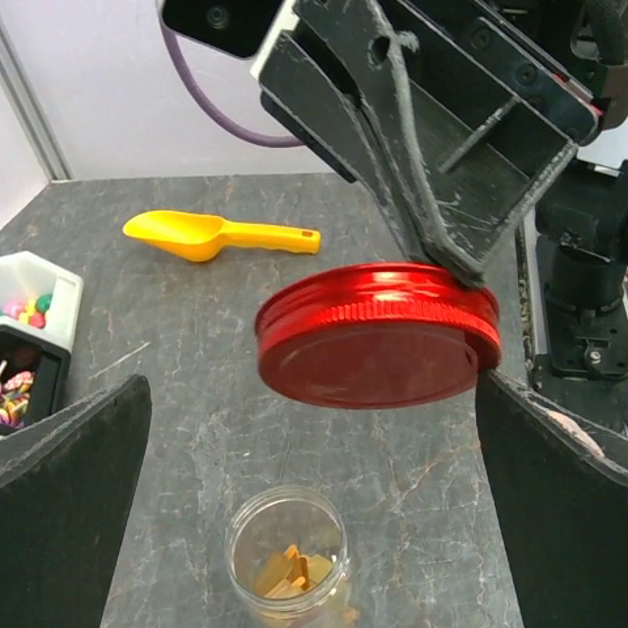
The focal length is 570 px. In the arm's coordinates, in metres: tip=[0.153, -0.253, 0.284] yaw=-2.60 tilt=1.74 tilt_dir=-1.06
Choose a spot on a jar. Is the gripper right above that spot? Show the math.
Jar: pixel (287, 517)
Spot straight below the gripper: (310, 386)
Error right in the image ≈ -0.049 m
Error up in the image ≈ 0.070 m, after correcting for the viewing angle (in raw pixels, the point is below the landing spot)
Image right, in the arm's axes = (cos(yaw), sin(yaw)) = (cos(-2.60), sin(-2.60)) = (-0.857, -0.516)
Image up, in the arm's axes = (-sin(yaw), cos(yaw)) = (0.516, -0.857)
Move = error right · image right + error up · image up = -0.049 · (-0.857, -0.516) + 0.070 · (0.516, -0.857) = (0.078, -0.035) m
New position = tip + move = (0.153, -0.253) + (0.078, -0.035) = (0.231, -0.288) m
Distance to move = √(0.078² + (-0.035)²) = 0.085 m
Lined up (within 0.02 m)? 0.085 ≥ 0.02, so no
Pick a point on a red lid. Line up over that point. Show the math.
Red lid: pixel (376, 334)
Spot straight below the gripper: (310, 386)
Error right in the image ≈ 0.019 m
Error up in the image ≈ -0.010 m, after correcting for the viewing angle (in raw pixels, the point is above the landing spot)
Image right, in the arm's axes = (cos(yaw), sin(yaw)) = (cos(-2.60), sin(-2.60)) = (-0.857, -0.516)
Image up, in the arm's axes = (-sin(yaw), cos(yaw)) = (0.516, -0.857)
Move = error right · image right + error up · image up = 0.019 · (-0.857, -0.516) + (-0.010) · (0.516, -0.857) = (-0.021, -0.001) m
New position = tip + move = (0.153, -0.253) + (-0.021, -0.001) = (0.132, -0.254) m
Distance to move = √((-0.021)² + (-0.001)²) = 0.021 m
Already lined up (within 0.02 m)? 0.021 ≥ 0.02, so no
